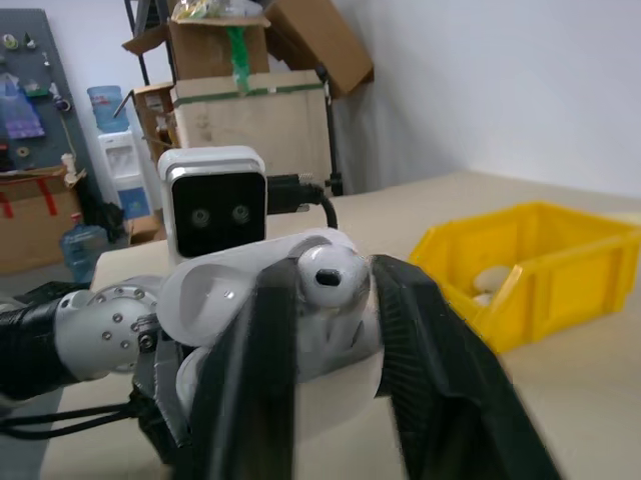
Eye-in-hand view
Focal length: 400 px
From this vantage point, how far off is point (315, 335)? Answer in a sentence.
I'd say 3.9 inches.

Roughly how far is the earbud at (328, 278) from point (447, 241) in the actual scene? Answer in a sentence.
They're about 12.7 inches apart.

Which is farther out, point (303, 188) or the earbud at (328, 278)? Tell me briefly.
Point (303, 188).

